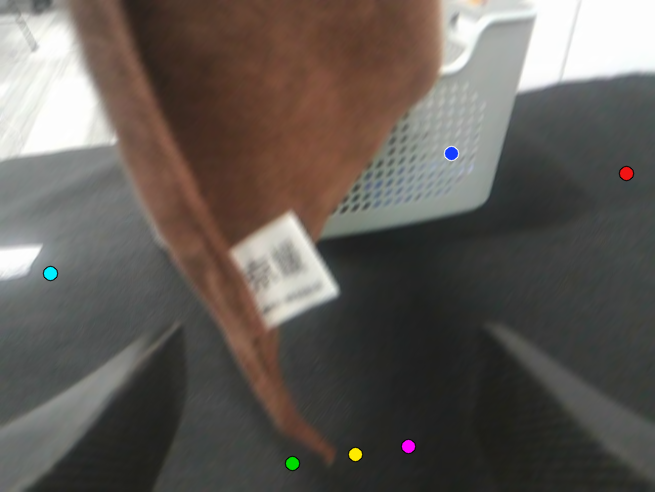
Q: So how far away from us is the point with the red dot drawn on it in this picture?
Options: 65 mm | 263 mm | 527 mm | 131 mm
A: 527 mm
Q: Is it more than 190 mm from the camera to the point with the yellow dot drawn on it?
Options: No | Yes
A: Yes
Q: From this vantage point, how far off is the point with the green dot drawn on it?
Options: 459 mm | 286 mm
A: 286 mm
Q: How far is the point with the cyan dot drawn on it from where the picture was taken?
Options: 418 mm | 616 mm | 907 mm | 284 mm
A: 418 mm
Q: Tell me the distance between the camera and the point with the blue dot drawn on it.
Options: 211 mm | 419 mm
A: 419 mm
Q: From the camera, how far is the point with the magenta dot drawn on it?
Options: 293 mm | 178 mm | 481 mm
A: 293 mm
